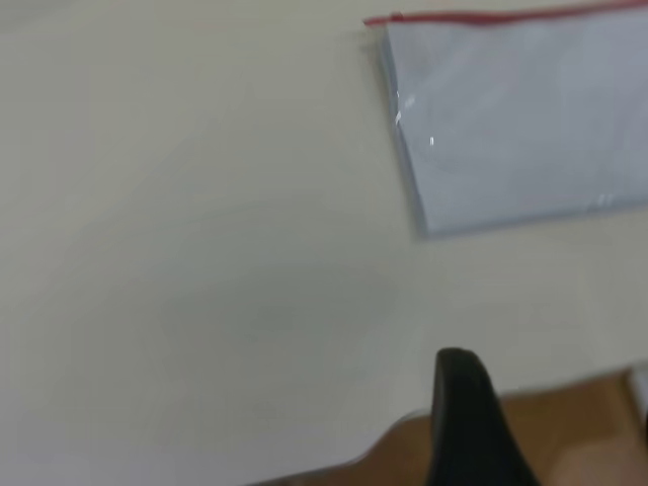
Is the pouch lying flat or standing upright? It is lying flat on the surface.
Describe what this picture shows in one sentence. A blurry view of a pale surface with a flat grey-white pouch with a red top edge on it, a dark gripper finger at the bottom, and a brown area beyond the surface's edge.
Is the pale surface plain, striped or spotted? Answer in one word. Plain
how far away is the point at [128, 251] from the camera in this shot 52.2cm
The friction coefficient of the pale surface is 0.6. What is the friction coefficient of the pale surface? The friction coefficient of the pale surface is 0.6.
